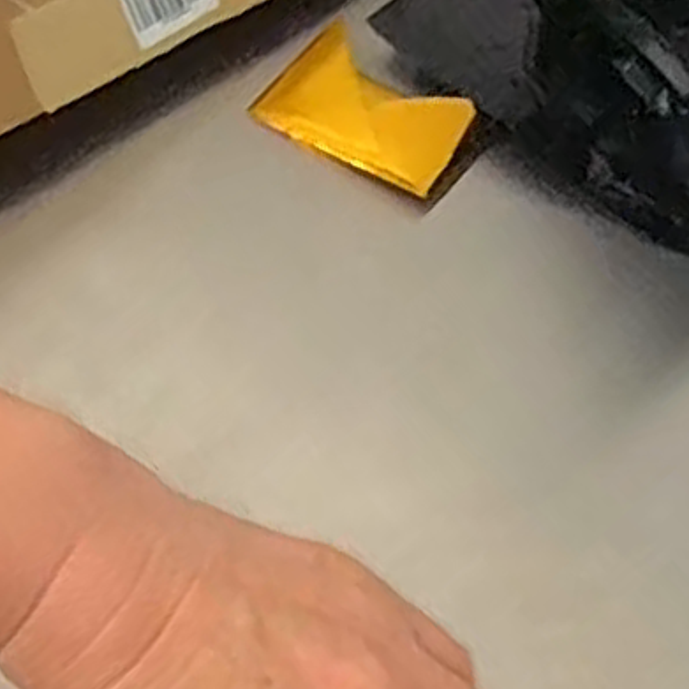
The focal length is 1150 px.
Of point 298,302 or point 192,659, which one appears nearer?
point 192,659

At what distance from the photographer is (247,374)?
1.416 ft

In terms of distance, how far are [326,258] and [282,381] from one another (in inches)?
2.67

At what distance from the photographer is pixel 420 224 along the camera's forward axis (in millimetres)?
497

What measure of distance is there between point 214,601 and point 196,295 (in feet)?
0.658

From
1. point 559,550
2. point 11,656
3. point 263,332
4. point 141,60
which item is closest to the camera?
point 11,656

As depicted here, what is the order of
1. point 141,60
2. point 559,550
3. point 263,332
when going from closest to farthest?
point 559,550, point 263,332, point 141,60

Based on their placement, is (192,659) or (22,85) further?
(22,85)

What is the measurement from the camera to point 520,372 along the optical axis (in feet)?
1.473

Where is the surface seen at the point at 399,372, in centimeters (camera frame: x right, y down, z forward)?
(2.1, 1.1, 44.3)

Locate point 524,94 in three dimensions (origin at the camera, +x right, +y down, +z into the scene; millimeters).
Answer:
(83, -116, 535)

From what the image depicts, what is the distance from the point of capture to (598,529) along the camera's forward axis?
15.96 inches

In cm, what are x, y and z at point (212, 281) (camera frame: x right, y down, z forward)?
(-5.2, -2.5, 45.2)

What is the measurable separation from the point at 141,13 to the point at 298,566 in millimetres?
301

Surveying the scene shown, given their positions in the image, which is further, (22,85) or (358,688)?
(22,85)

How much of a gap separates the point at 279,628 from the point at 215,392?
170mm

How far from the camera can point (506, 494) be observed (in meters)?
0.413

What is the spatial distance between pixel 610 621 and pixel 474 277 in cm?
15.7

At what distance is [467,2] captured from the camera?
1.828 feet

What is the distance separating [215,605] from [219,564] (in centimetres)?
1.2

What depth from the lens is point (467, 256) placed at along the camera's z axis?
0.489 m

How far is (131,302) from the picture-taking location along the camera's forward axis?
0.436m

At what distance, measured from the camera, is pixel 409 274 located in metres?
0.480
